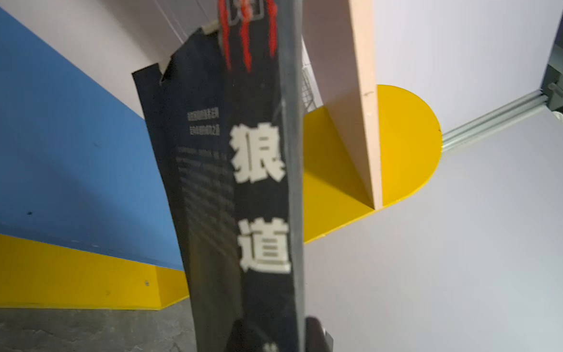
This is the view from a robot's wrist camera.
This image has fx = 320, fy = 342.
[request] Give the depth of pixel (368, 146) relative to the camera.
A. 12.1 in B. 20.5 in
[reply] A
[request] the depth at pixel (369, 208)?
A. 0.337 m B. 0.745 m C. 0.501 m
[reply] C
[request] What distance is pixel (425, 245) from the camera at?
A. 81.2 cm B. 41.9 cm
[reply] A
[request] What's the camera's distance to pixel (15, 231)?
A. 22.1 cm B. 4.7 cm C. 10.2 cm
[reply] A
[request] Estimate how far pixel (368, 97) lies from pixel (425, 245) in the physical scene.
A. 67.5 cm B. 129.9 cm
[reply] A
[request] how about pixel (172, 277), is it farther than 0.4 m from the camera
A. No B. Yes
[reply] B
